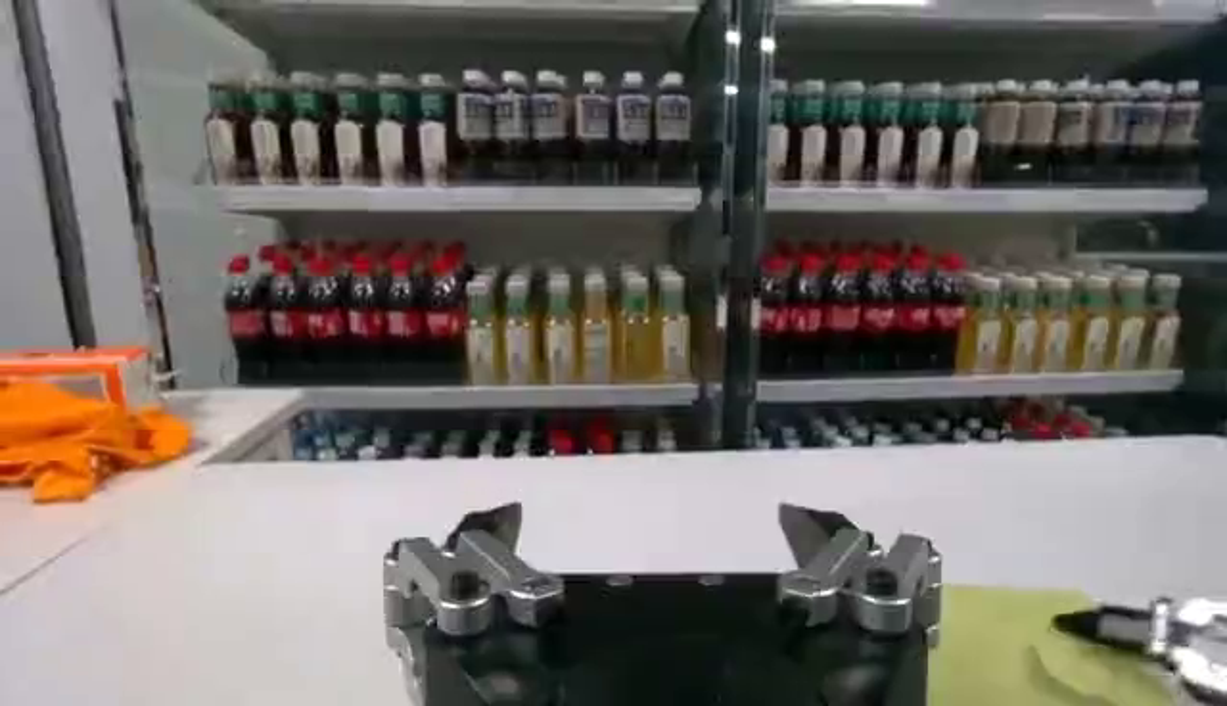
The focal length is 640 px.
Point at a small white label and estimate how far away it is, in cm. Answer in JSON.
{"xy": [347, 129], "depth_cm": 111.2}
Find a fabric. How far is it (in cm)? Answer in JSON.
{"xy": [73, 440], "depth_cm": 63.8}
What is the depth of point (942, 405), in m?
1.469
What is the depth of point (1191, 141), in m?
1.213
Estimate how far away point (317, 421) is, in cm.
138.4
